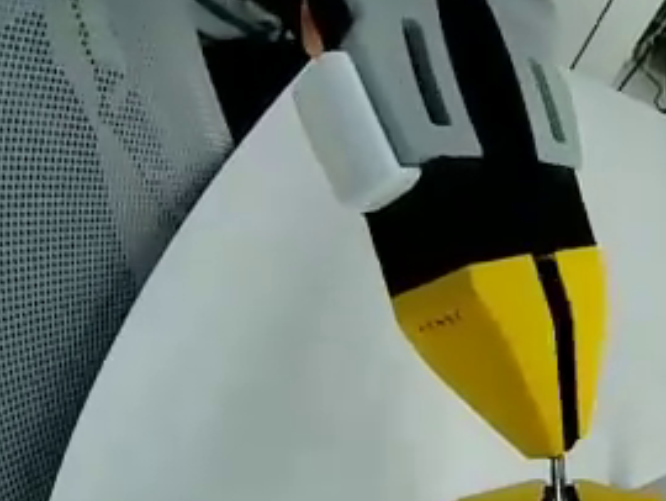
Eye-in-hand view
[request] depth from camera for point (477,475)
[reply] Approx. 0.215 m.
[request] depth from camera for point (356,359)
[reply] Approx. 0.247 m.
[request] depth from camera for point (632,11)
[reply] Approx. 1.284 m.
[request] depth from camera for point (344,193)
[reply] Approx. 0.103 m.
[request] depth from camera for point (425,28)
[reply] Approx. 0.106 m.
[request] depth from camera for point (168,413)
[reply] Approx. 0.222 m.
